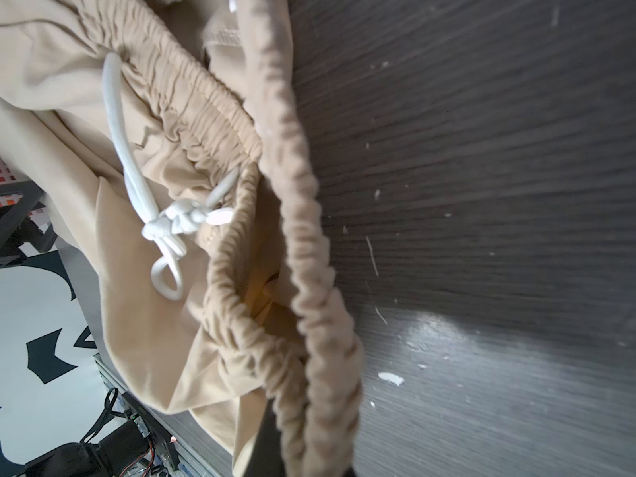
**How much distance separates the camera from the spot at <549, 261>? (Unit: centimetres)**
7.9

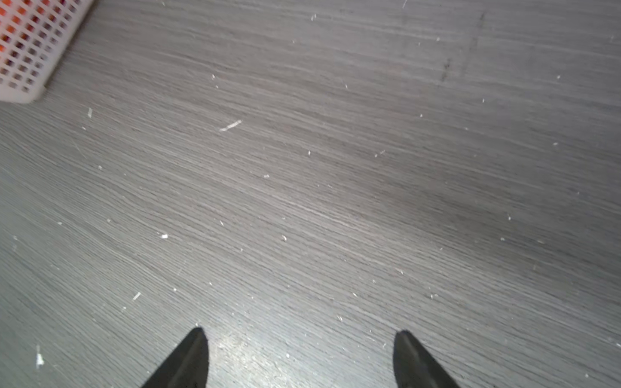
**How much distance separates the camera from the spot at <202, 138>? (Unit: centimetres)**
27.4

